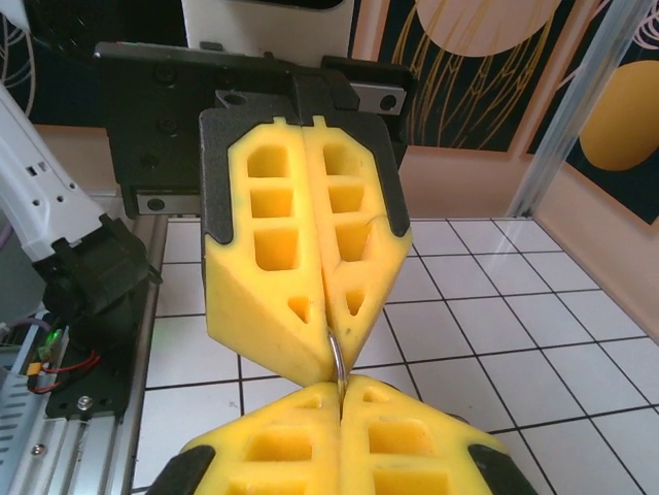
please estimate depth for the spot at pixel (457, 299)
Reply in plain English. The estimated depth of the spot at pixel (457, 299) from the camera is 23.9 inches.
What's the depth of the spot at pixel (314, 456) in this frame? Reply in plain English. Looking through the camera, the spot at pixel (314, 456) is about 2.4 inches away.
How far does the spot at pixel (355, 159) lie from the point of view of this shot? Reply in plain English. From the lens, the spot at pixel (355, 159) is about 4.3 inches away.
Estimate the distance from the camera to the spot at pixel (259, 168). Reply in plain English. The depth of the spot at pixel (259, 168) is 4.1 inches.
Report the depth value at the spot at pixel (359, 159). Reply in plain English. The scene depth at the spot at pixel (359, 159) is 4.3 inches.
